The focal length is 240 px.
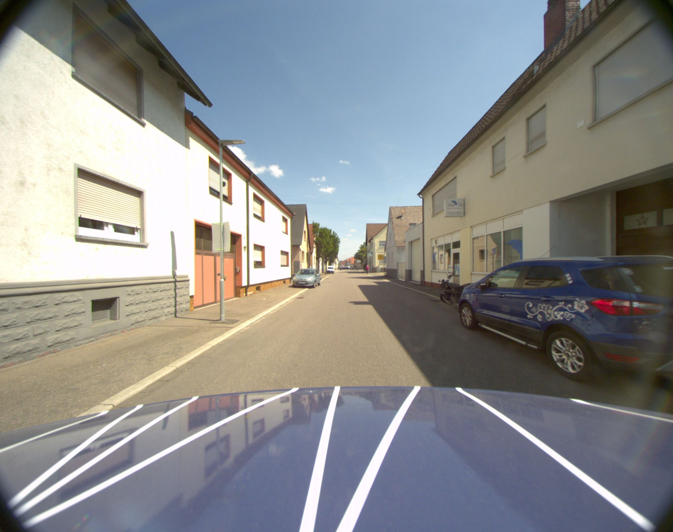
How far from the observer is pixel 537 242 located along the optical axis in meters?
7.39

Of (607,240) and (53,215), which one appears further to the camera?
(607,240)

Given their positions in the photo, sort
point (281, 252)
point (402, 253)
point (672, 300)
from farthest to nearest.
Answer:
point (402, 253) > point (281, 252) > point (672, 300)

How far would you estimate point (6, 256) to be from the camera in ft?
12.0

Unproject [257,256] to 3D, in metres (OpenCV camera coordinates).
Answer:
(-4.80, -0.74, 14.07)

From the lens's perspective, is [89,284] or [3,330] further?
[89,284]

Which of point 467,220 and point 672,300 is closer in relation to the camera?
point 672,300

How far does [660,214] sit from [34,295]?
13.3m

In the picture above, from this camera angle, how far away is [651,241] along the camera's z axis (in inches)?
238

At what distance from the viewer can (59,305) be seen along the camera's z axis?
166 inches

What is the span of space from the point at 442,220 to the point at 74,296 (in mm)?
15507

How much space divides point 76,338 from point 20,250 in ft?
5.77

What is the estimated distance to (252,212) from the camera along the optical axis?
13.2 m

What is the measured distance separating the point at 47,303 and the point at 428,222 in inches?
695

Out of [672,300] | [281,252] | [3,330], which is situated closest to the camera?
[672,300]

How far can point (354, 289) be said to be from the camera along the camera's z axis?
53.9 feet

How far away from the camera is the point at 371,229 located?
66529 millimetres

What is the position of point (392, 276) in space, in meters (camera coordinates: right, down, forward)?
(7.13, 1.06, 30.98)

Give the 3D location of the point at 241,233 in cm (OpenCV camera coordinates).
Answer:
(-471, -174, 1159)

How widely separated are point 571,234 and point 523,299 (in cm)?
499

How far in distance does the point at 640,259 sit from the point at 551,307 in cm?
574

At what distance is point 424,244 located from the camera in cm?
1766

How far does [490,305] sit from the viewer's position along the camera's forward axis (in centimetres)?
474
